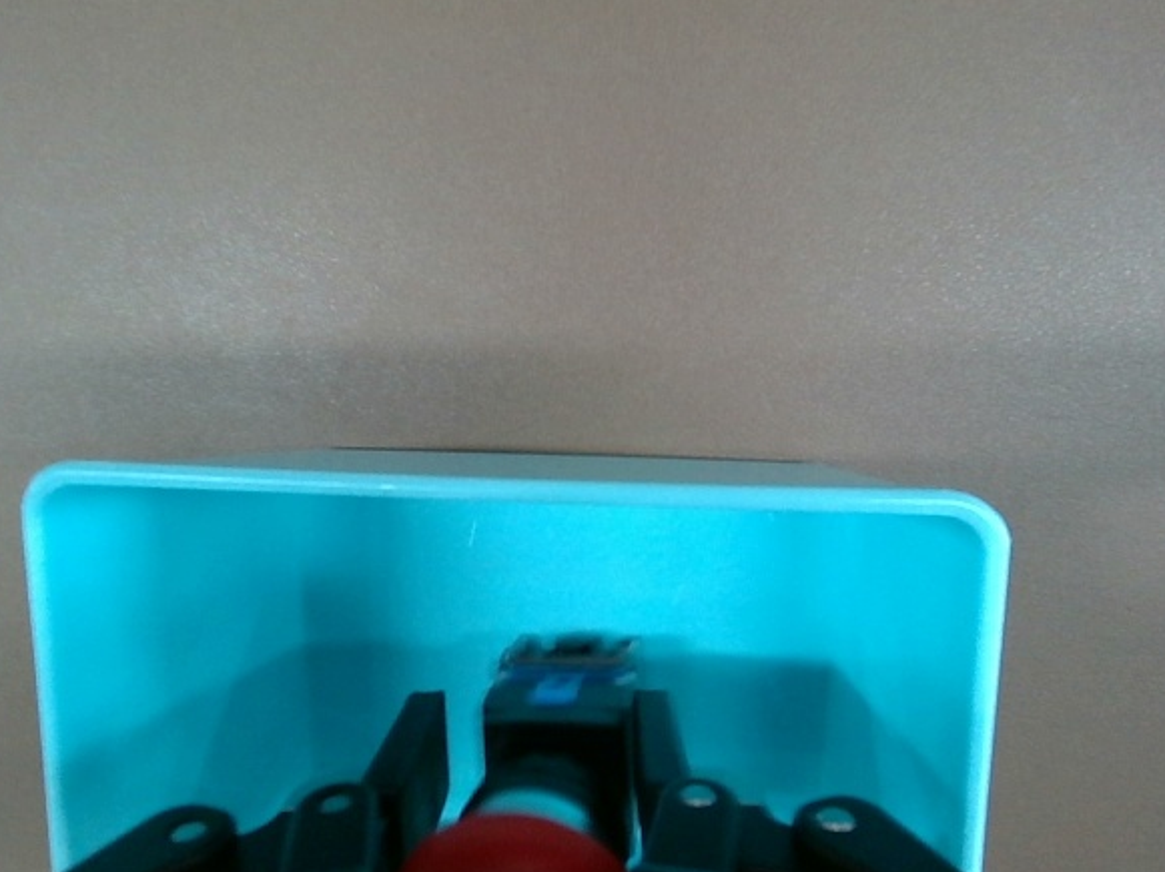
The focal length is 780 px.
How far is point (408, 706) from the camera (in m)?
0.151
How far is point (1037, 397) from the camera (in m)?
0.163
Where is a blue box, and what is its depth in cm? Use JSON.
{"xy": [241, 614], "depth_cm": 16.3}
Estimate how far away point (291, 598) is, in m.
0.182
